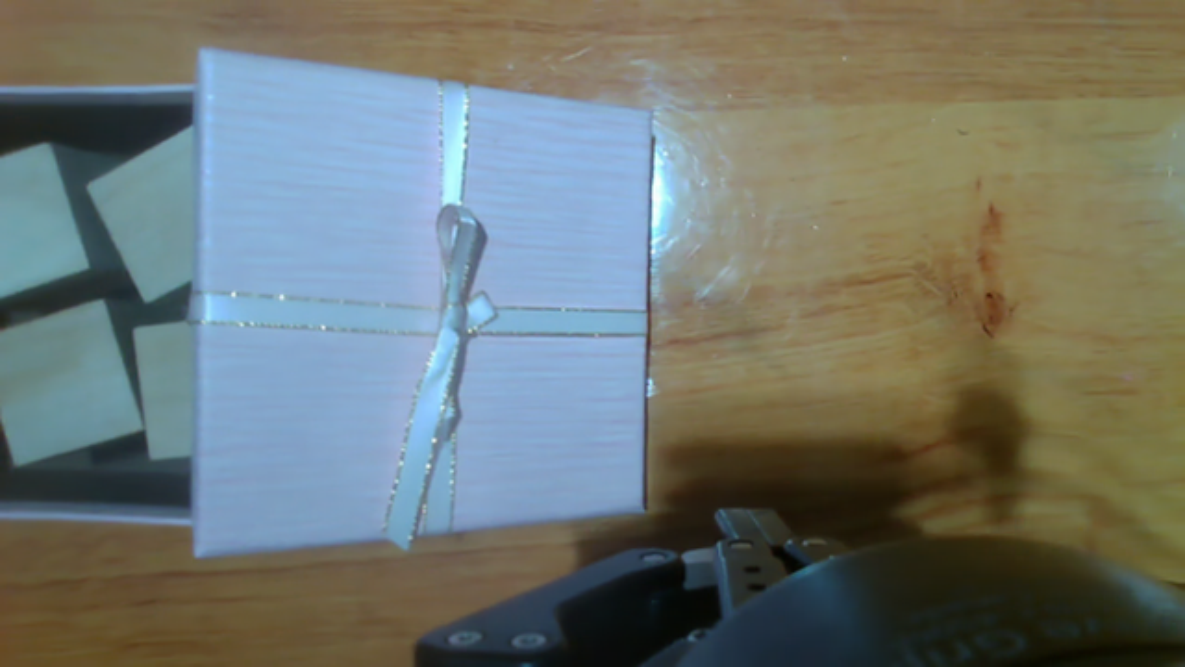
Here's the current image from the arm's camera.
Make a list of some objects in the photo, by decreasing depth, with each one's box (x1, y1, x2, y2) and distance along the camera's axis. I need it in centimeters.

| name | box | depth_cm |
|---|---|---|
| open gift box | [0, 85, 193, 524] | 30.4 |
| wooden block | [0, 302, 143, 465] | 30.3 |
| wooden block | [0, 145, 120, 306] | 29.9 |
| wooden block | [89, 130, 194, 302] | 29.7 |
| wooden block | [135, 322, 194, 459] | 29.7 |
| pink gift box lid | [193, 50, 652, 556] | 25.8 |

